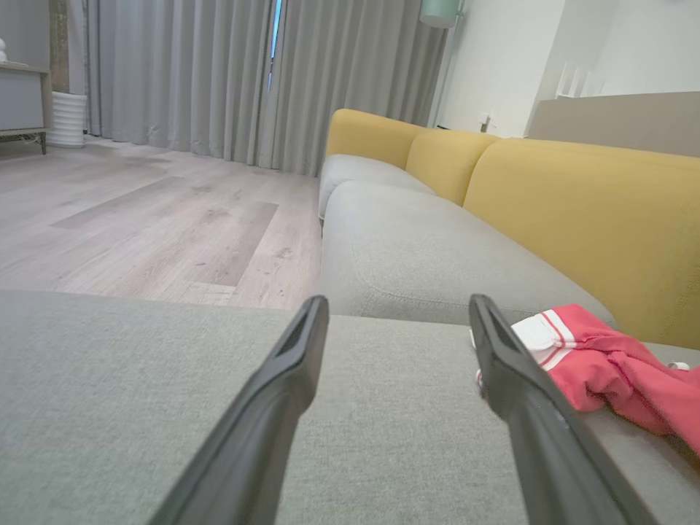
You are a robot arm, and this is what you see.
Depth check: which is nearer the camera, the surface at (53, 125) or the wooden floor seen at (112, 219)? Tell me briefly.

The wooden floor seen at (112, 219), it seems.

The yellow backrest seen at (629, 212) and the wooden floor seen at (112, 219): distance? (Unit: meters) No need to be exact. Tell me briefly.

About 1.79 m, straight-line.

How far into the scene is the surface at (401, 434), counting from the camera? (Unit: meters) No need to be exact. Answer in a sentence.

It's roughly 0.24 m from the lens.

Which is farther away in this picture, the surface at (341, 470) or the yellow backrest seen at (629, 212)? Answer in a sentence.

The more distant is the yellow backrest seen at (629, 212).

